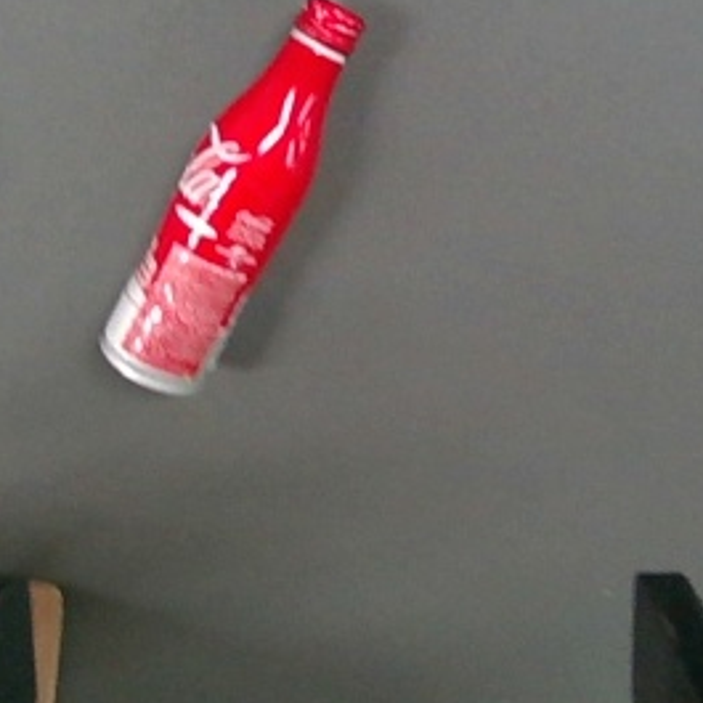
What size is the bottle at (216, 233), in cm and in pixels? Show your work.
Real size ≈ 18.9 cm
Opposite edges: (137, 382), (338, 6)
Size in the image = √((338 − 137)² + (382 − 6)²) = 426 px
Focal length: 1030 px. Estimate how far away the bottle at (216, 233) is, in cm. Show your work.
Distance from the camera = focal length × real size / size in the image = 1030 × 18.9 / 426 = 45.7 cm
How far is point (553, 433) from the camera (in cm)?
51.7
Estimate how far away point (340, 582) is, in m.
0.532
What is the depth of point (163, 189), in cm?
48.3
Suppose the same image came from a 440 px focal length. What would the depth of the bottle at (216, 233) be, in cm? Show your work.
Distance from the camera = focal length × real size / size in the image = 440 × 18.9 / 426 = 19.5 cm
